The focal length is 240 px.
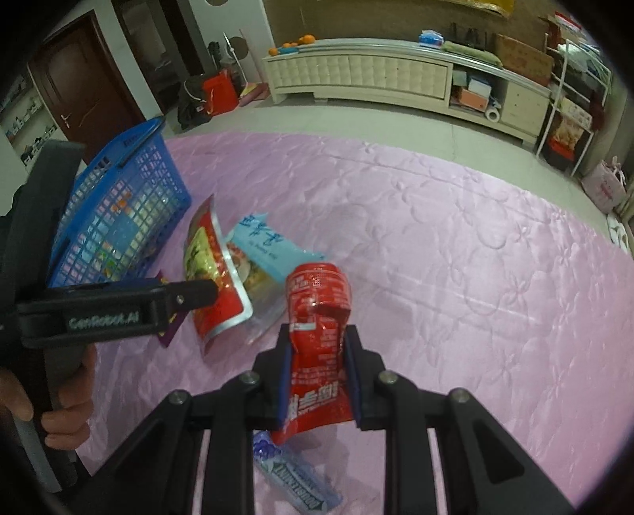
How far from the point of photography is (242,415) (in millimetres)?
60

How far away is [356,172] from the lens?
0.266 meters

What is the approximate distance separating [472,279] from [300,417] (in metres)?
0.179

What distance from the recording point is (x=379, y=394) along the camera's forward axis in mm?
74

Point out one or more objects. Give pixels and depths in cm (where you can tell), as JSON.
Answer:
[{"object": "pink cloth", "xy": [455, 245], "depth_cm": 20.2}, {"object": "long white cabinet", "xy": [356, 75], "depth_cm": 102.7}, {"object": "wooden door", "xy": [83, 87]}, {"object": "tiled floor", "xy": [349, 118], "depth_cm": 112.4}, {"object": "red snack packet", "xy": [318, 317], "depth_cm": 11.2}]

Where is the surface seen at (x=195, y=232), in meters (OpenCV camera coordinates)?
(-0.116, -0.034, 0.205)

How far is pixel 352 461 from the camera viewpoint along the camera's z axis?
13.3 cm

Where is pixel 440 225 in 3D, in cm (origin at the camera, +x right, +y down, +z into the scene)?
(12.0, -4.3, 21.5)

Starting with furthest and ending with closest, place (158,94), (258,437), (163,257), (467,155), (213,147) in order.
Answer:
(158,94) → (467,155) → (213,147) → (163,257) → (258,437)

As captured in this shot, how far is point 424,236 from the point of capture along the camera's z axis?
212 millimetres

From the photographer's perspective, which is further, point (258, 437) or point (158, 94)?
point (158, 94)

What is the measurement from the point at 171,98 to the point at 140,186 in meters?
3.730

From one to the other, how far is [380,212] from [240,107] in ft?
6.028

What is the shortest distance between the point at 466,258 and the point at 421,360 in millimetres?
103

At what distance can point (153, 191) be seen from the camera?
0.221m

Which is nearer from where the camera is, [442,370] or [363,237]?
[442,370]

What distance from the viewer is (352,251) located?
21.6 centimetres

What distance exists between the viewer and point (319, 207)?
24.8cm
